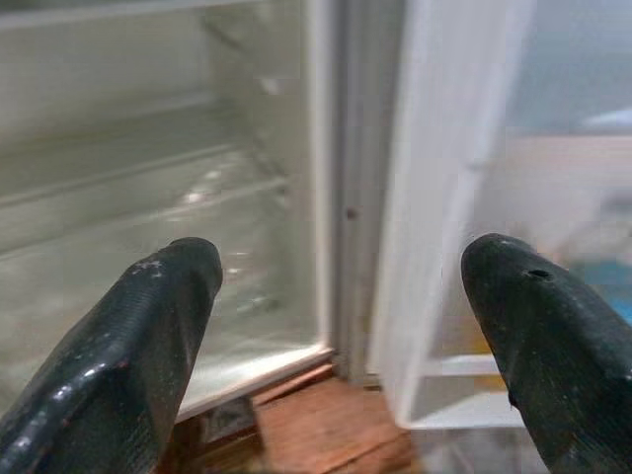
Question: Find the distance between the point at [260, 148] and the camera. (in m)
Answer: Close to 0.471 m.

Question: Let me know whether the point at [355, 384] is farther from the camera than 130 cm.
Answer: no

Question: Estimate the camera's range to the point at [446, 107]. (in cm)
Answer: Approximately 23.9 cm.

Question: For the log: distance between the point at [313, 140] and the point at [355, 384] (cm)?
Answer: My estimate is 34.1 cm.

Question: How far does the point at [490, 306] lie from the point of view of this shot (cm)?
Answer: The camera is 8.7 cm from the point at [490, 306].

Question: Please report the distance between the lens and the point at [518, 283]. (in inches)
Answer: The depth is 3.0 in.

